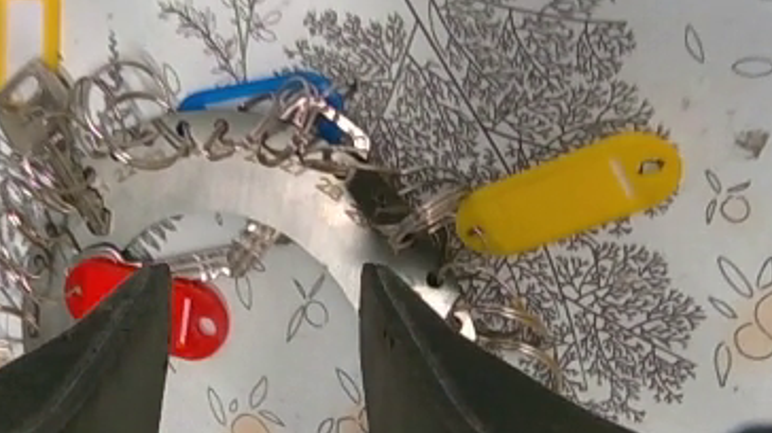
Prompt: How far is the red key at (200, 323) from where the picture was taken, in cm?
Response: 23.0 centimeters

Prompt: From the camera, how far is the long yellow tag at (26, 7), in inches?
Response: 9.5 inches

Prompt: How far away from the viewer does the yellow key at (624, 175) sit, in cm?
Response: 17.3 centimeters

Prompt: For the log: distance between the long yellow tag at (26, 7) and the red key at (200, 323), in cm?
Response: 10.3 centimeters

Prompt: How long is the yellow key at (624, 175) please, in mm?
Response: 49 millimeters

